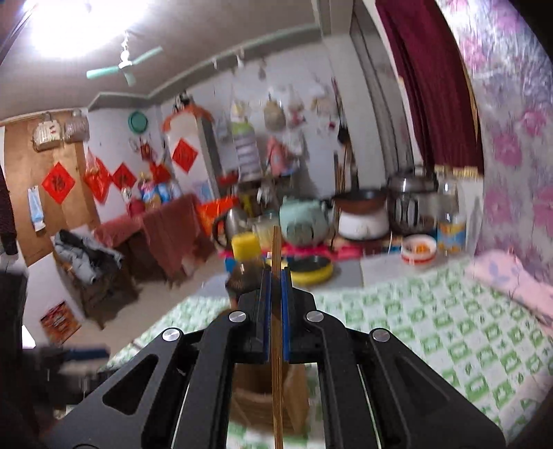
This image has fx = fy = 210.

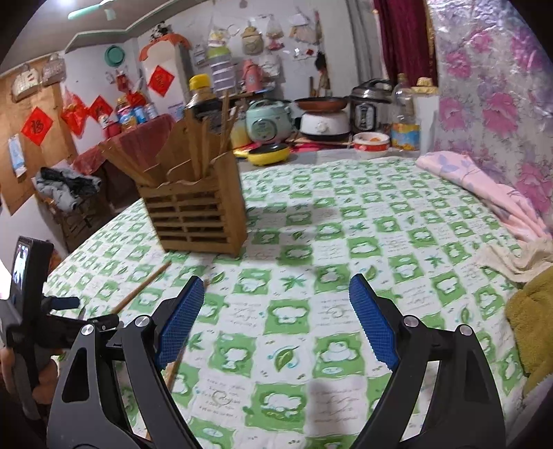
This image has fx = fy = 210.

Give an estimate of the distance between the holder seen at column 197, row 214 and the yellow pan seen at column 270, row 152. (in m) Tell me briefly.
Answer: approx 0.47 m
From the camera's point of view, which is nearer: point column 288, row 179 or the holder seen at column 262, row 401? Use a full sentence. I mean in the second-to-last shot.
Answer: The holder seen at column 262, row 401 is nearer the lens.
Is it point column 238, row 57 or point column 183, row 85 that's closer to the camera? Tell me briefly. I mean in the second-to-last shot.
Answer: Point column 238, row 57, by the look of it.
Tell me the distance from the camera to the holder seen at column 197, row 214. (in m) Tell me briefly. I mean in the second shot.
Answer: It's roughly 0.27 m from the lens.
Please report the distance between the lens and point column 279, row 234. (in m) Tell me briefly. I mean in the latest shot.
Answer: Around 0.33 m.
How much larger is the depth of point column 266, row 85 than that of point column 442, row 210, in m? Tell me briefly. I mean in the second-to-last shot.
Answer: Roughly 1.62 m.
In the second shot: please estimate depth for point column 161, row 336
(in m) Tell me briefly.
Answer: Around 0.06 m.
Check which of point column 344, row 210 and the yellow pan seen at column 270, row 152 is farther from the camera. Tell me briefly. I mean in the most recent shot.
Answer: It's the yellow pan seen at column 270, row 152.
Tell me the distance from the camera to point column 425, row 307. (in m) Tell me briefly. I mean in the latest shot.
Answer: Roughly 0.17 m.
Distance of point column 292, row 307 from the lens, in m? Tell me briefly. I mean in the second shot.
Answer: About 0.21 m.
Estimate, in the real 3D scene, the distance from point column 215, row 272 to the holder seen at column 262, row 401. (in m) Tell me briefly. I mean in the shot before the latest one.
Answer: Roughly 1.93 m in a straight line.
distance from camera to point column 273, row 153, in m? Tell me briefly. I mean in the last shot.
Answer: The depth is 0.68 m.
